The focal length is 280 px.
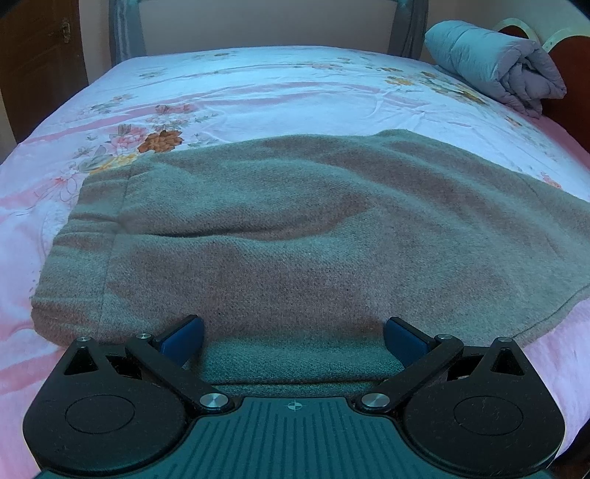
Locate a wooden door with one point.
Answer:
(37, 62)

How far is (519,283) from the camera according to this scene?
0.162 meters

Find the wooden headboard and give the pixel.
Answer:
(571,74)

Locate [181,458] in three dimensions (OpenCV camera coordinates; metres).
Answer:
(-0.023, 0.041, 0.041)

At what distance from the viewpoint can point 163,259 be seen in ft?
0.458

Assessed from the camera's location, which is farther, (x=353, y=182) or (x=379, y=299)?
(x=353, y=182)

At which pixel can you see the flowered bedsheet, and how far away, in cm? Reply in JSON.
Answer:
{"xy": [257, 92], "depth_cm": 40.7}

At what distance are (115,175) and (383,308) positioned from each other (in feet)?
0.695

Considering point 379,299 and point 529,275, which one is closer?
point 379,299

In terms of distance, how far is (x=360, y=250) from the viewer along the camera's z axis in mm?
163

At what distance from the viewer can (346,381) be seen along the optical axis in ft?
0.379

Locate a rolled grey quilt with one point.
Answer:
(501,70)

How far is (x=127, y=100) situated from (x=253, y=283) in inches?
21.27

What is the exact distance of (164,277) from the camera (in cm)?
13.5

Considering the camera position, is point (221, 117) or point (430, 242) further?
point (221, 117)

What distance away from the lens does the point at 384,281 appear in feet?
0.500

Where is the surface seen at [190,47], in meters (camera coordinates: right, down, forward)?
(-0.596, -1.170, 1.140)

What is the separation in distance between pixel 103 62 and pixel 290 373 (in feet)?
6.130

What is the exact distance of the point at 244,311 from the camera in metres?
0.134

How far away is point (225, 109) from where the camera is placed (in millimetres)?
356

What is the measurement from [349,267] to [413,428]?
0.356 feet
